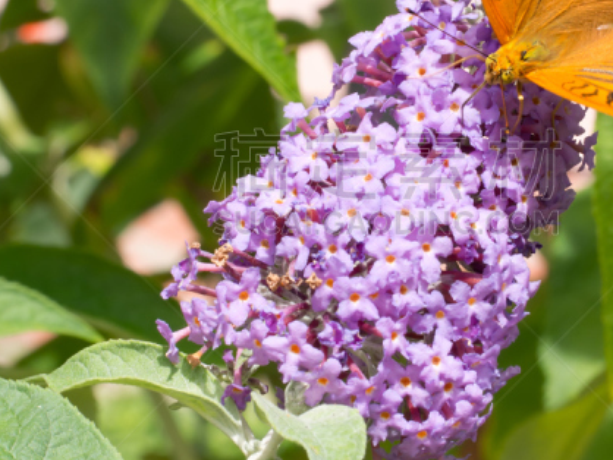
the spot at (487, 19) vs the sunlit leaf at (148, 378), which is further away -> The spot at (487, 19) is more distant.
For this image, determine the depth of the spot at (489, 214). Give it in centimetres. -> About 22.3 centimetres from the camera.
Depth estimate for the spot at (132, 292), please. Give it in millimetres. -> It's 279 millimetres away.
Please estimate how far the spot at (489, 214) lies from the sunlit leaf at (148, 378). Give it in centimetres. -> It's about 4.8 centimetres.
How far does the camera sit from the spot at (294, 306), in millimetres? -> The spot at (294, 306) sits about 220 millimetres away.
